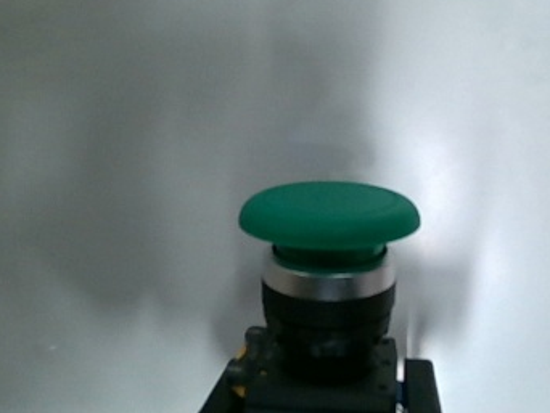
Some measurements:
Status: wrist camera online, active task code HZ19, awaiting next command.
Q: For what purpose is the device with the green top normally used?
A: It is a push button, normally pressed by hand to operate or start a machine or electrical circuit.
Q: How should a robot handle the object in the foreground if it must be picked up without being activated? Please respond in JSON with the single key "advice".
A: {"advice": "Grip it gently by the black body and avoid pressing down on the top."}
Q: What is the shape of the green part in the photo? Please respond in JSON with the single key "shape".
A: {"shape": "round, mushroom-like dome"}
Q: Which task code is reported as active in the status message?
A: The active task code is HZ19.
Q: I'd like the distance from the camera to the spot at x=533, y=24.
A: roughly 7.5 inches
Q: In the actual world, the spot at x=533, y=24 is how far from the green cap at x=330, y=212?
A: roughly 4.2 inches
